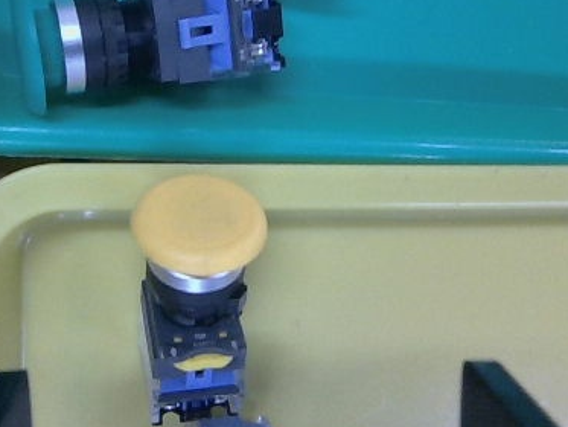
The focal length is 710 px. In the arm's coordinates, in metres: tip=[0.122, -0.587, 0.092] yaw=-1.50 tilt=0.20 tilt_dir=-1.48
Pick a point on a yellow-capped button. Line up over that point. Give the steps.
Yellow-capped button: pixel (194, 311)
Where the gripper would land: (201, 313)
Offset right in the picture: about -0.001 m
Offset up in the picture: about -0.001 m
Picture right, in the arm's axes = (cos(yaw), sin(yaw)) = (cos(-1.50), sin(-1.50)) = (0.071, -0.997)
Picture up, in the arm's axes = (-sin(yaw), cos(yaw)) = (0.997, 0.071)
Move = offset right * picture right + offset up * picture up = -0.001 * (0.071, -0.997) + (-0.001) * (0.997, 0.071) = (-0.001, 0.001) m
Target = tip + move = (0.122, -0.587) + (-0.001, 0.001) = (0.121, -0.586) m
Distance to move = sqrt((-0.001)^2 + 0.001^2) = 0.001 m
Lined up before the move (within 0.02 m)? 0.001 < 0.02, so yes
